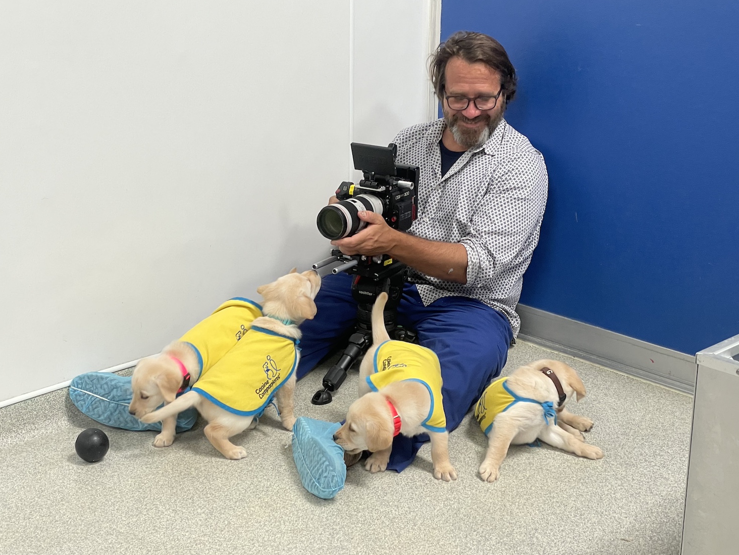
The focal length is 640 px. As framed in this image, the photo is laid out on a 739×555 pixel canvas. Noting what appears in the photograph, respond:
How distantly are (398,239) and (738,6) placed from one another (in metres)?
1.15

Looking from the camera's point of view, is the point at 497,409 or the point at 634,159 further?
the point at 634,159

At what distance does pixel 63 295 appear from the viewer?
1.85 meters

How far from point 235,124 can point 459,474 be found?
1304 mm

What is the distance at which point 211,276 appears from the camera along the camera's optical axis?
2.19m

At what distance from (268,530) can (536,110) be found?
5.44 feet

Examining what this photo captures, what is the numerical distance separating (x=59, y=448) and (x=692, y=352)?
1.95 meters

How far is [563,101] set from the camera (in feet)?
7.24

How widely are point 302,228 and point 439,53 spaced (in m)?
0.81

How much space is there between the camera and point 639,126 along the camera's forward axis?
2037 millimetres

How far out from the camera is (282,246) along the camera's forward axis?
93.5 inches

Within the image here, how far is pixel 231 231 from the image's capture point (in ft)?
7.20

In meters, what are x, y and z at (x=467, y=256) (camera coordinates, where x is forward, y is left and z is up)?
(2.02, -0.31, 0.07)

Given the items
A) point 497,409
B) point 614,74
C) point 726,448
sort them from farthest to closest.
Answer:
point 614,74 → point 497,409 → point 726,448

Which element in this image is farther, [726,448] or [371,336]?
[371,336]

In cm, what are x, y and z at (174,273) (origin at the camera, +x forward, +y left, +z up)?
(208, 63, 1)

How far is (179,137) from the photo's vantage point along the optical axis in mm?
1988

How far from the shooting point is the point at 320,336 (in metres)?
2.22

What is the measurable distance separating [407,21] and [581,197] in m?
1.00

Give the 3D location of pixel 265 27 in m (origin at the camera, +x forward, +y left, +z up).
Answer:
(2.12, 0.35, 0.83)

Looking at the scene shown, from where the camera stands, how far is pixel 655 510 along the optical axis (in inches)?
61.4

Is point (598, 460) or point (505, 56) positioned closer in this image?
point (598, 460)

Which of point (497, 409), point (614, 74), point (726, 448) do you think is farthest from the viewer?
point (614, 74)
